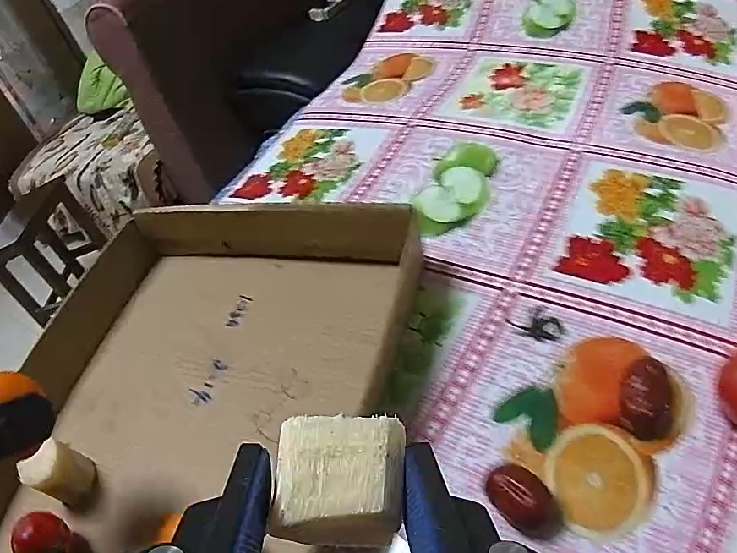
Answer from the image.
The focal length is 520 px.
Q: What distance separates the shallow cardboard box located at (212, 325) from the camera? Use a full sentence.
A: From where the picture was taken, the shallow cardboard box located at (212, 325) is about 0.288 meters away.
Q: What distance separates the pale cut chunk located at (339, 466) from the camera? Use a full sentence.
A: From where the picture was taken, the pale cut chunk located at (339, 466) is about 0.110 meters away.
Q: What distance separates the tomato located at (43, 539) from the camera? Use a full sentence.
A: From where the picture was taken, the tomato located at (43, 539) is about 0.196 meters away.
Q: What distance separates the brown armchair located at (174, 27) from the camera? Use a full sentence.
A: From where the picture was taken, the brown armchair located at (174, 27) is about 1.102 meters away.
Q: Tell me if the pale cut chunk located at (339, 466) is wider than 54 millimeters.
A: No.
